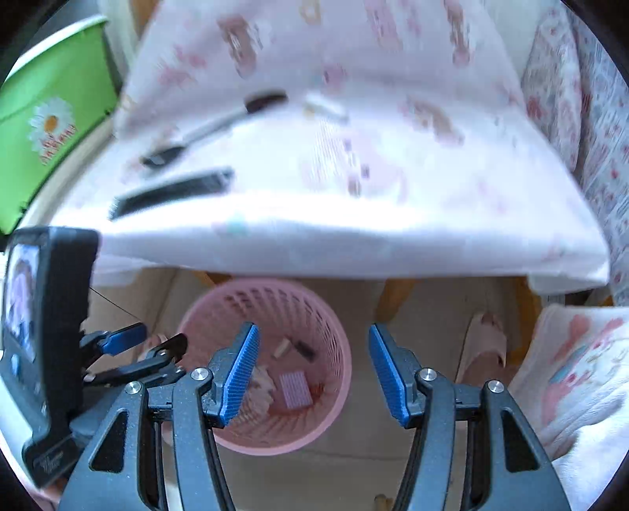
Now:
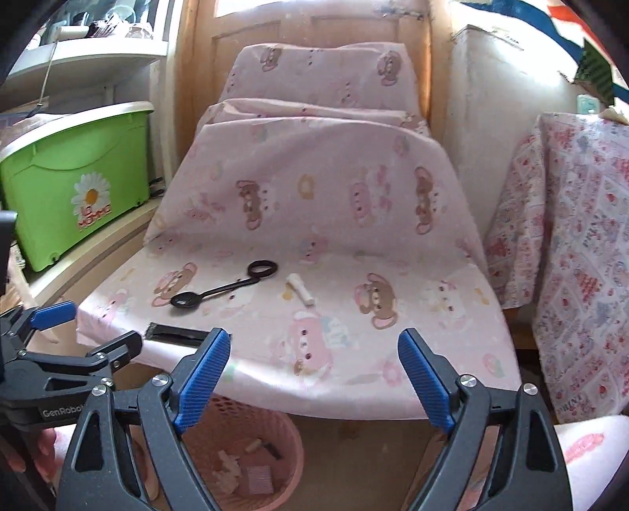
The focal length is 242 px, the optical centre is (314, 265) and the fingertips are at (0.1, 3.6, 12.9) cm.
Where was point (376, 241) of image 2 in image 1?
[408, 69]
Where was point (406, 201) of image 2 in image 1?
[437, 26]
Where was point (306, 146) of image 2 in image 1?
out of view
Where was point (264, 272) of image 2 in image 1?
[268, 97]
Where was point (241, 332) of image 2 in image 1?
[250, 163]
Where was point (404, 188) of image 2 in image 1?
[433, 13]
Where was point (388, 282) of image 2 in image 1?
[437, 106]
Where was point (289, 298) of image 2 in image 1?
[312, 116]
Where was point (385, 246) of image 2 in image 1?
[419, 75]
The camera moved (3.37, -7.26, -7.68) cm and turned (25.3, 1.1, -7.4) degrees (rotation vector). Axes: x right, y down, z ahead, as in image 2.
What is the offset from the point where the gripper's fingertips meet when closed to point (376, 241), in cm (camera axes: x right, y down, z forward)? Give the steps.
Match in image 1: (408, 69)
Lens distortion: too large to triangulate
Estimated depth ≈ 35.2 cm
Right of the camera ≈ 9.3 cm
Down from the camera ≈ -3.5 cm
Offset = (right, down, depth) − fingertips = (9.3, -3.5, 35.2) − (0.1, 3.6, 12.9) = (9.2, -7.1, 22.3) cm
Between the fingers? no
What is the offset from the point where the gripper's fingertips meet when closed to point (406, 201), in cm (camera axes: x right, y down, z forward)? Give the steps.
Match in image 1: (437, 26)
Lens distortion: too large to triangulate
Estimated depth ≈ 31.4 cm
Right of the camera ≈ 12.9 cm
Down from the camera ≈ -9.0 cm
Offset = (right, down, depth) − fingertips = (12.9, -9.0, 31.4) − (0.1, 3.6, 12.9) = (12.8, -12.6, 18.5) cm
Between the fingers? no
